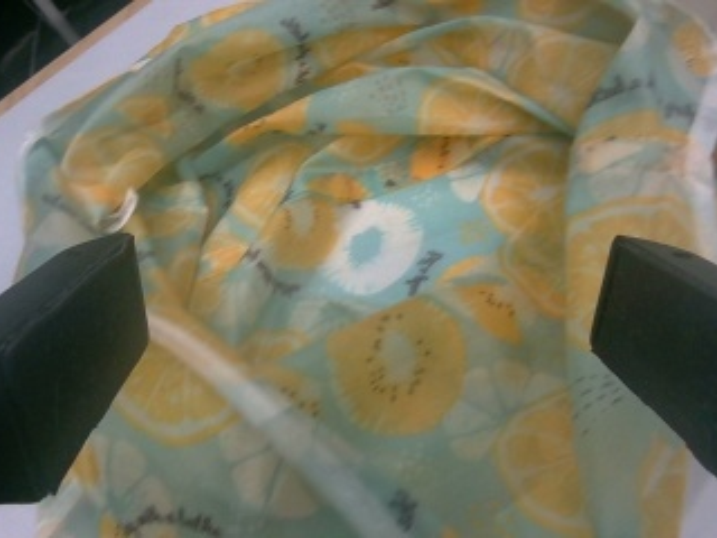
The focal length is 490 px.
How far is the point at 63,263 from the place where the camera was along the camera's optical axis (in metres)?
0.079

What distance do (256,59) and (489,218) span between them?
0.123m

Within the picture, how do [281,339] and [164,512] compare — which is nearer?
[164,512]

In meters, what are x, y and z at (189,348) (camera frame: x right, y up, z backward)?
(-0.047, -0.022, -0.134)

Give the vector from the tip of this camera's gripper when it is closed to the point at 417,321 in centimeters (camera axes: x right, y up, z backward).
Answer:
(1.5, -1.5, -4.9)

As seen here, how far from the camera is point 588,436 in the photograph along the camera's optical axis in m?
0.116

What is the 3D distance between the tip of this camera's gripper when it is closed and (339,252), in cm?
10.3

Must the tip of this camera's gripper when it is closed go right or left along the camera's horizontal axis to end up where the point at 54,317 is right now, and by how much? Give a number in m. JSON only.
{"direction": "left", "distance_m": 0.047}

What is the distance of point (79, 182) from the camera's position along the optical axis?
0.190 meters

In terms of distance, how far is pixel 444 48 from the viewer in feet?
0.741

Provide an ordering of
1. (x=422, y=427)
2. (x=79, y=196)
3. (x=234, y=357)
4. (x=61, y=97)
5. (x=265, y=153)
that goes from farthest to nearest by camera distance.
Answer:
(x=61, y=97) → (x=265, y=153) → (x=79, y=196) → (x=422, y=427) → (x=234, y=357)

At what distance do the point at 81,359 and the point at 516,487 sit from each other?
0.378 ft

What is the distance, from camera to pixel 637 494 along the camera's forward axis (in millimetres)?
107

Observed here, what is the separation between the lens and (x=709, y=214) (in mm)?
138

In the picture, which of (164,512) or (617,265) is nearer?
(617,265)

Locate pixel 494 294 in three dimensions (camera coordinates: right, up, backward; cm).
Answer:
(4.8, -0.9, -17.5)

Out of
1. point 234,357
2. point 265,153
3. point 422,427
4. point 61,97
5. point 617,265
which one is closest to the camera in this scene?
point 617,265

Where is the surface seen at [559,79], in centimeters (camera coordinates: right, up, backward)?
(7.6, 7.2, -18.7)

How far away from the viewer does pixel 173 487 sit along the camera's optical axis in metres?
0.130

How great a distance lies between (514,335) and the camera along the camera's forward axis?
0.553 feet

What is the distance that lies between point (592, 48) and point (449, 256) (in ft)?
0.303

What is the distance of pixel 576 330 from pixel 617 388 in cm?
1.8

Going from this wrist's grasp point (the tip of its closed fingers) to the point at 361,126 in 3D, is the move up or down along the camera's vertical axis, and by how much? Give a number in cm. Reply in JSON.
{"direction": "up", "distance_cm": 6.4}

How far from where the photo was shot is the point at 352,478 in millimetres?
109

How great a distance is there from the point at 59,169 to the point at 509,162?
18.7 cm

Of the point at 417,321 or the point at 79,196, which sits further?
the point at 79,196

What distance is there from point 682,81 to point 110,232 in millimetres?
205
